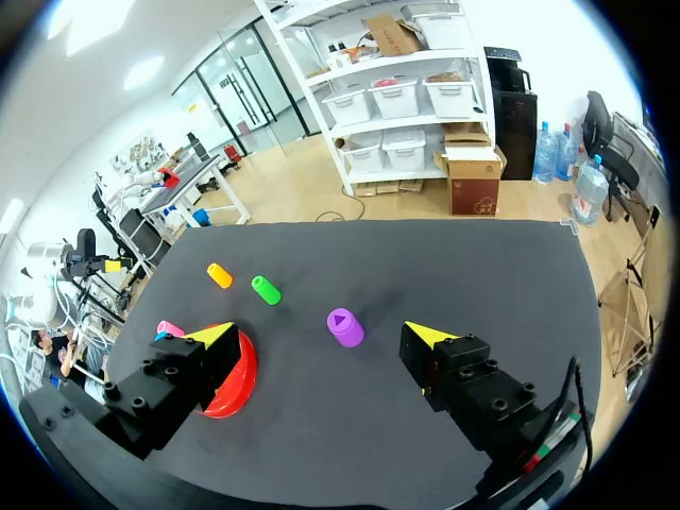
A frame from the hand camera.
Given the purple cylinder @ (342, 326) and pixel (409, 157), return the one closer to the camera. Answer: purple cylinder @ (342, 326)
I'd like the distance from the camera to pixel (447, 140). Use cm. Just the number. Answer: 117
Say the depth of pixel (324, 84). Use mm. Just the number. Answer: 2277
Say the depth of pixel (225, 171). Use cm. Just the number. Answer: 419
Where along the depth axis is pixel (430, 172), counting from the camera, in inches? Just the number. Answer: 56
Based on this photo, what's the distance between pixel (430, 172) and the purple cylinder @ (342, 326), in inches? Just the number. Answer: 60
